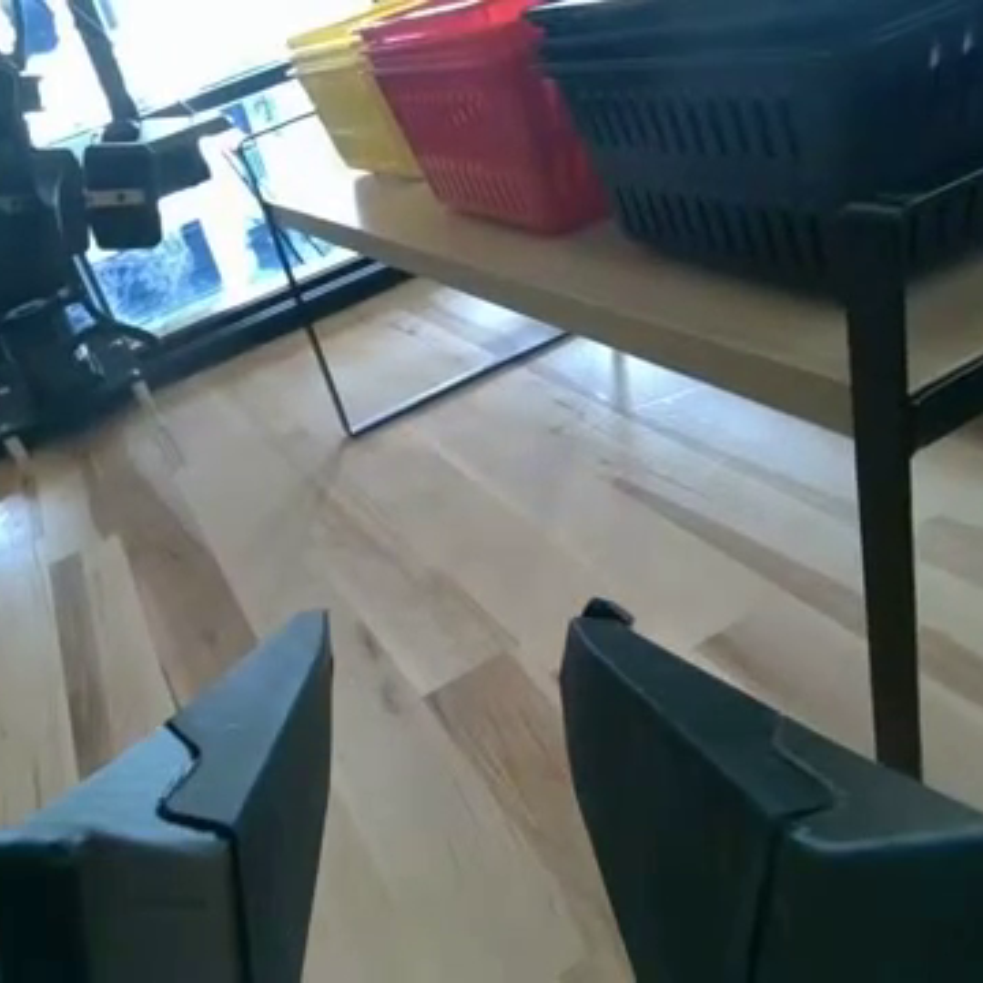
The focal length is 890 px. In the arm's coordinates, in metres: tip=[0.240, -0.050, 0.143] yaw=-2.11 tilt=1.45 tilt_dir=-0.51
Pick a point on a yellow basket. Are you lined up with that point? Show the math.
Yellow basket: pixel (331, 64)
Going straight down, the gripper lands: below the picture
Error right in the picture ~ -0.011 m
Error up in the picture ~ 0.390 m
Picture right, in the arm's axes = (cos(yaw), sin(yaw)) = (cos(-2.11), sin(-2.11)) = (-0.513, -0.858)
Picture up, in the arm's axes = (-sin(yaw), cos(yaw)) = (0.858, -0.513)
Move = error right * picture right + error up * picture up = -0.011 * (-0.513, -0.858) + 0.390 * (0.858, -0.513) = (0.340, -0.191) m
Goal = tip + move = (0.240, -0.050) + (0.340, -0.191) = (0.580, -0.241) m
Length of the move = sqrt(0.340**2 + (-0.191)**2) = 0.390 m
Lined up (within 0.02 m)? 0.390 >= 0.02, so no
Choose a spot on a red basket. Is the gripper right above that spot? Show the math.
Red basket: pixel (476, 105)
Going straight down, the gripper lands: below the picture
Error right in the picture ~ 0.036 m
Error up in the picture ~ 0.205 m
Picture right, in the arm's axes = (cos(yaw), sin(yaw)) = (cos(-2.11), sin(-2.11)) = (-0.513, -0.858)
Picture up, in the arm's axes = (-sin(yaw), cos(yaw)) = (0.858, -0.513)
Move = error right * picture right + error up * picture up = 0.036 * (-0.513, -0.858) + 0.205 * (0.858, -0.513) = (0.157, -0.136) m
Goal = tip + move = (0.240, -0.050) + (0.157, -0.136) = (0.397, -0.186) m
Length of the move = sqrt(0.157**2 + (-0.136)**2) = 0.208 m
Lined up (within 0.02 m)? 0.208 >= 0.02, so no
